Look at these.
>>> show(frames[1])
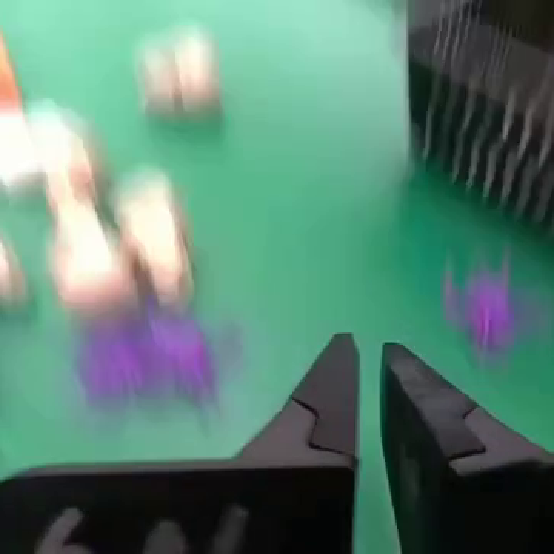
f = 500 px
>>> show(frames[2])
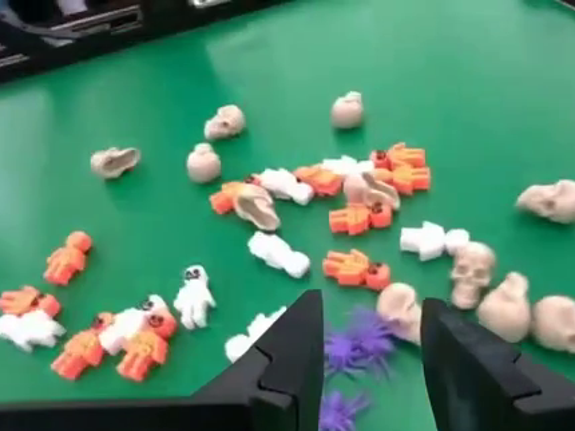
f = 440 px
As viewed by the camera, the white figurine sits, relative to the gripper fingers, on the left.
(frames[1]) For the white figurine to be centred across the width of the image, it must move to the right.
